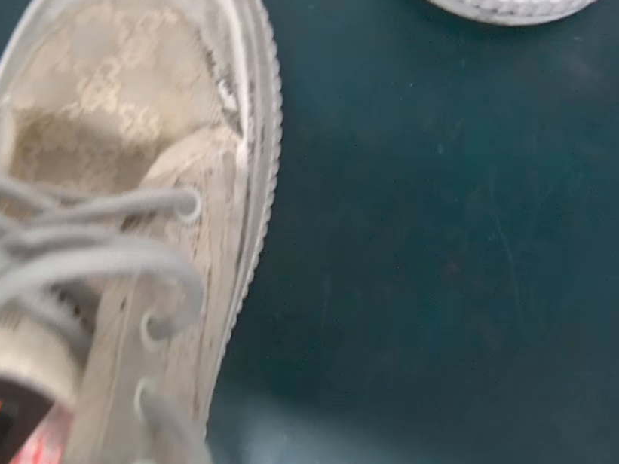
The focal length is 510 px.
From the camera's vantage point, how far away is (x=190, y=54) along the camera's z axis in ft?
0.508

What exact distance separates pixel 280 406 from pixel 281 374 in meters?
0.010

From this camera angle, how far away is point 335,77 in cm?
19.8

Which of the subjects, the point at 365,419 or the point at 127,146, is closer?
the point at 127,146

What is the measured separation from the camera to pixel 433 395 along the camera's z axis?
0.616ft

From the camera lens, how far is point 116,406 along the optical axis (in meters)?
0.100

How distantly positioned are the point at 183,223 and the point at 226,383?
0.072 m

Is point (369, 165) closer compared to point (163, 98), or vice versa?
point (163, 98)

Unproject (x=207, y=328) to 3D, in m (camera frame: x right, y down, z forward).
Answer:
(-0.026, 0.023, 0.128)

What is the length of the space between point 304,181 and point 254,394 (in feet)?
0.240

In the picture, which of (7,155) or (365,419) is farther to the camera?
(365,419)

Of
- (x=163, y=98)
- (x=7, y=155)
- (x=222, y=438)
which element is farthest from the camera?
(x=222, y=438)

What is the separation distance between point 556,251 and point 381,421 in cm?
7.7

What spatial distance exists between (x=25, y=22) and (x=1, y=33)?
2.00 inches

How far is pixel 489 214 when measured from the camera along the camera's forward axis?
197mm

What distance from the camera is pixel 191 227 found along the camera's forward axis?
0.434 ft

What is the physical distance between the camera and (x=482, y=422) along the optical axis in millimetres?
189

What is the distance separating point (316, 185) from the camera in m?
0.192

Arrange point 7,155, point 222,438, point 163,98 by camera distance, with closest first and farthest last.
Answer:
1. point 7,155
2. point 163,98
3. point 222,438

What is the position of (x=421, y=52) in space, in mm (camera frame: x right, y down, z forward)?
(36, -59, 202)

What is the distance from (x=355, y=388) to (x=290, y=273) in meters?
0.042

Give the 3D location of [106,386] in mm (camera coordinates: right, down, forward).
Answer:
(-42, 31, 100)

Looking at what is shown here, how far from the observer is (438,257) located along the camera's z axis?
194 millimetres
